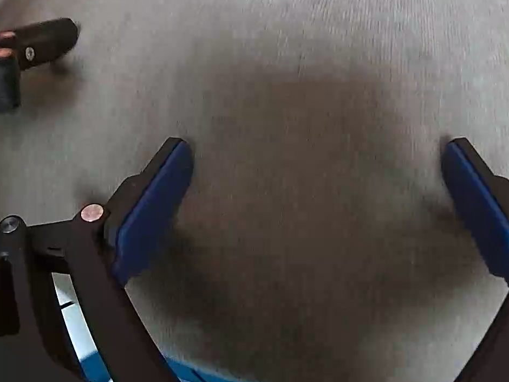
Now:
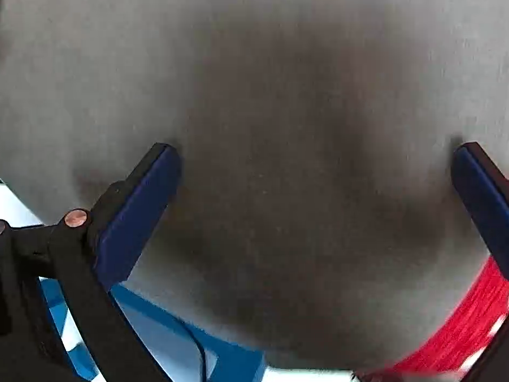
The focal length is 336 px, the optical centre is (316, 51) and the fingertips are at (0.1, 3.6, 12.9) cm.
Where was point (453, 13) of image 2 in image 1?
[477, 33]
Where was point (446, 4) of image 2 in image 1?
[469, 25]
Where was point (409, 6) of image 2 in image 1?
[429, 28]
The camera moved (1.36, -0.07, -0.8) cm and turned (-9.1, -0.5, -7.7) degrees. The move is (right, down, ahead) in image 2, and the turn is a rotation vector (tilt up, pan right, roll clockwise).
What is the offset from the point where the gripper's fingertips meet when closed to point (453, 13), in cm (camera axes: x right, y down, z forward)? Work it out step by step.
Match in image 1: (477, 33)
Lens distortion: too large to triangulate
Estimated depth ~ 14.0 cm
Right of the camera ~ 6.1 cm
Down from the camera ~ -1.7 cm
From the fingertips = (right, down, depth) - fingertips = (6.1, -1.7, 14.0) - (0.1, 3.6, 12.9) = (6.0, -5.3, 1.1) cm
Between the fingers? no
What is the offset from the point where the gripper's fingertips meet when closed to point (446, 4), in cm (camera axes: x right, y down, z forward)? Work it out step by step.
Match in image 1: (469, 25)
Lens distortion: too large to triangulate
Estimated depth ~ 14.1 cm
Right of the camera ~ 5.8 cm
Down from the camera ~ -2.1 cm
From the fingertips = (right, down, depth) - fingertips = (5.8, -2.1, 14.1) - (0.1, 3.6, 12.9) = (5.7, -5.7, 1.2) cm
Between the fingers? no
